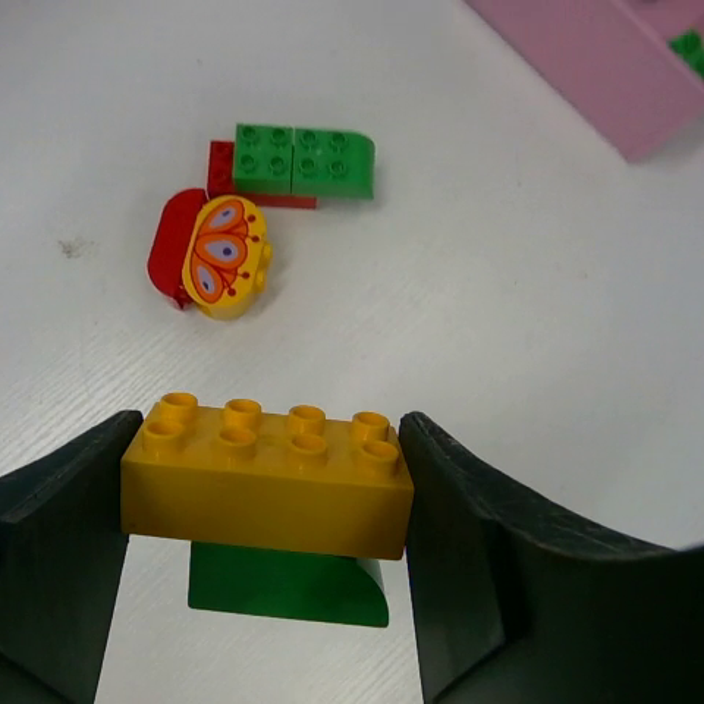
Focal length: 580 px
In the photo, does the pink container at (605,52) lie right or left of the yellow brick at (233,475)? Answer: Right.
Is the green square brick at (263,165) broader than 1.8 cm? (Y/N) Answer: Y.
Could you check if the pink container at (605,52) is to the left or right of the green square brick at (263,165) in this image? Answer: Right.
